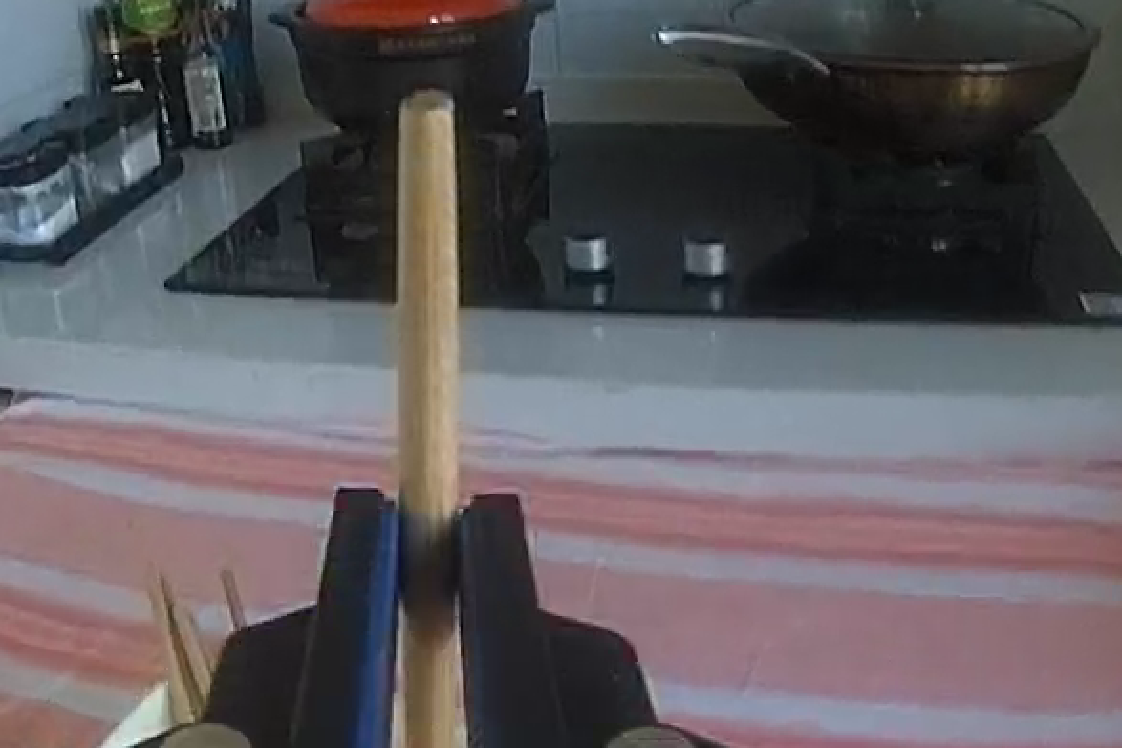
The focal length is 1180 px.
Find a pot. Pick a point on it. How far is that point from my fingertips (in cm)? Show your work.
Where the fingertips would meet: pixel (430, 533), depth ≈ 12.9 cm
Pot: pixel (413, 31), depth ≈ 94.3 cm
Ahead = object depth - fingertip depth = 94.3 - 12.9 = 81.4 cm
Right of the fingertips ≈ -0.6 cm
Down from the fingertips ≈ -18.0 cm
Straight-line distance = √(ahead² + right² + down²) = √(81.4² + (-0.6)² + (-18.0)²) = 83.4 cm
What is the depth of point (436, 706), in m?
0.12
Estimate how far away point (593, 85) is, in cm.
126.6
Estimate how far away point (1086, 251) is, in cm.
81.1
